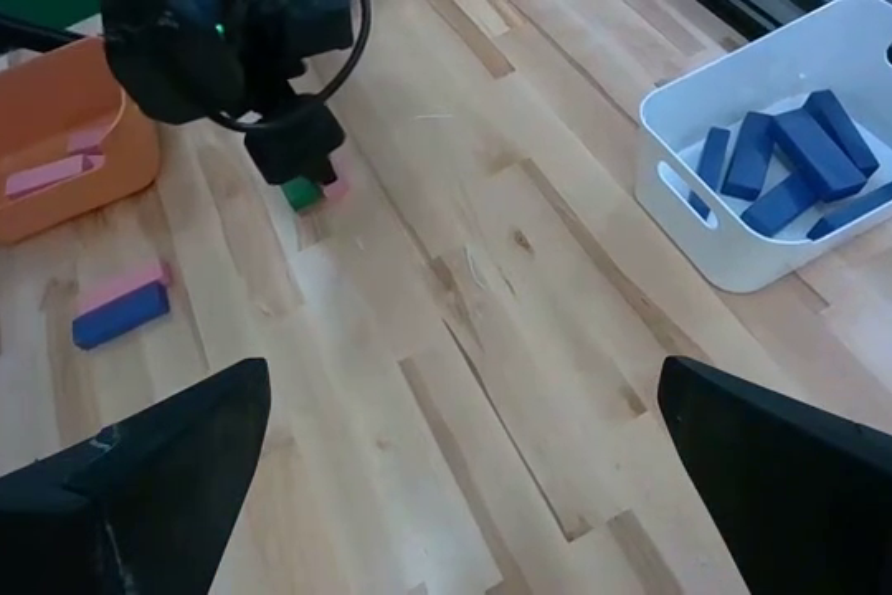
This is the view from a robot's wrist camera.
If you kept only the pixel columns with index above width / 2, would the dark blue rectangular block at pixel [831, 174] still be visible?
=> yes
Do you disagree or agree: the gripper isn't to the left of the dark blue rectangular block at pixel [831, 174] in the wrist camera image.
=> disagree
If the camera wanted to lean toward the white bin at pixel [823, 52], which way would it lean, right or left?
=> right
